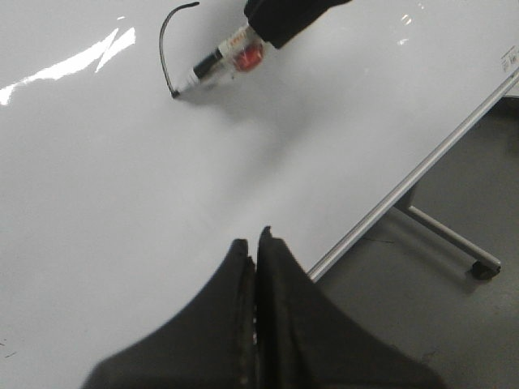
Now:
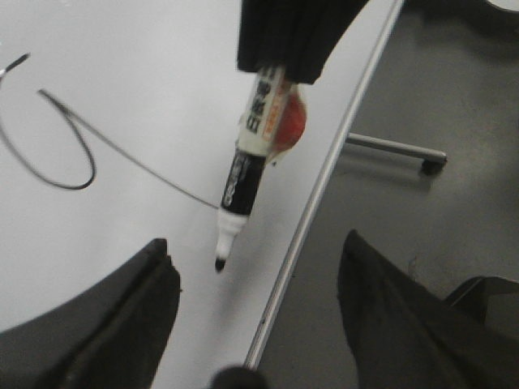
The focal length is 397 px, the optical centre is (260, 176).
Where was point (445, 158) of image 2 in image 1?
[499, 267]
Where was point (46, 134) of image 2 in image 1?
[190, 65]
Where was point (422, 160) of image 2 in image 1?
[474, 260]
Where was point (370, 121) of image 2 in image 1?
[436, 204]
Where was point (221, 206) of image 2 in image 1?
moved
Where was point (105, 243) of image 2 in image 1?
[193, 168]
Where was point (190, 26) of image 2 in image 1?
[326, 32]
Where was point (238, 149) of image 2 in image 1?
moved
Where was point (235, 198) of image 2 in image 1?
moved
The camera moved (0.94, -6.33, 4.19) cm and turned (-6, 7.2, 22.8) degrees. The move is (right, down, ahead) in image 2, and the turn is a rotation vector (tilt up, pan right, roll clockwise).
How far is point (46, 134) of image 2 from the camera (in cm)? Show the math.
Match in image 1: (190, 65)
Lens distortion: small
Without the rotation = (190, 65) rotated by (6, -7.2, -22.8) degrees = (86, 64)
Disparity in y = 64 − 134 = -70 px
Pixels from centre = 64 − 176 = -112 px
Depth = (focal length × move down − pixels from centre × move ahead) ÷ disparity = (397 × (-6.33) − (-112) × 4.19) ÷ (-70) = (-2513.01 − (-469.28)) ÷ (-70) = -2043.73 ÷ (-70) = 29.2 cm
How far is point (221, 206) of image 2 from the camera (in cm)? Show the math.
Match in image 1: it moved, so can't triangulate
Depth ≈ 17.9 cm
